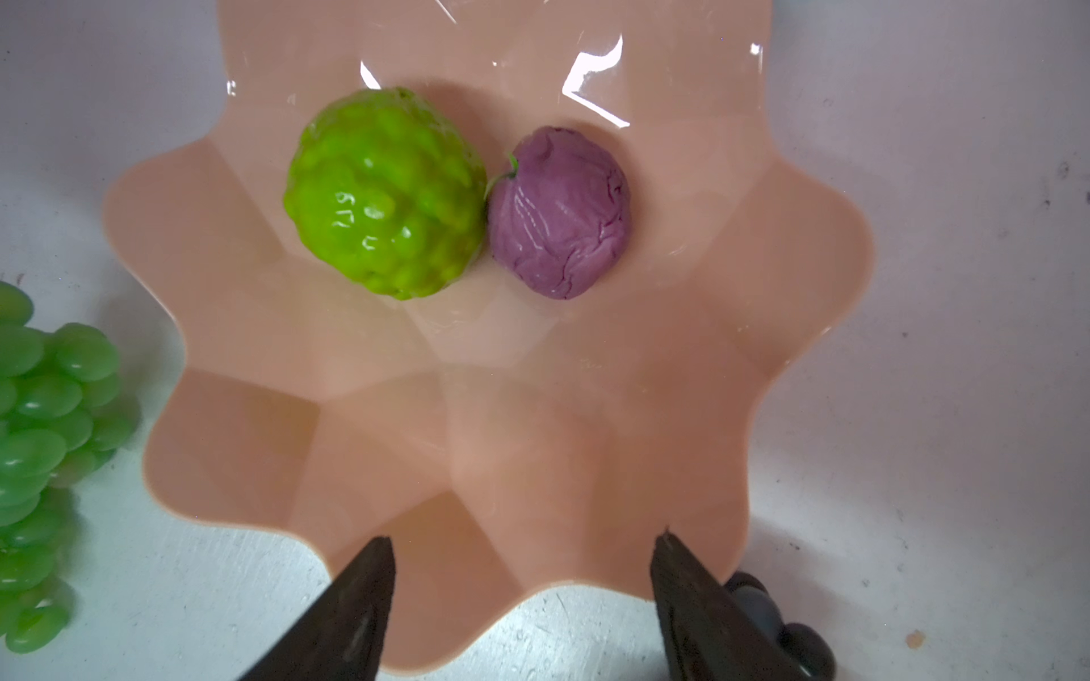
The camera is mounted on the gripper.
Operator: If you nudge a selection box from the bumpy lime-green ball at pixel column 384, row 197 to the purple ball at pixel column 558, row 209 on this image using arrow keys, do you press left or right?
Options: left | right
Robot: right
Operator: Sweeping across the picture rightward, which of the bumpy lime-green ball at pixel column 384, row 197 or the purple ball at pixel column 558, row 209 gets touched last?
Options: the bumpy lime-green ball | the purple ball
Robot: the purple ball
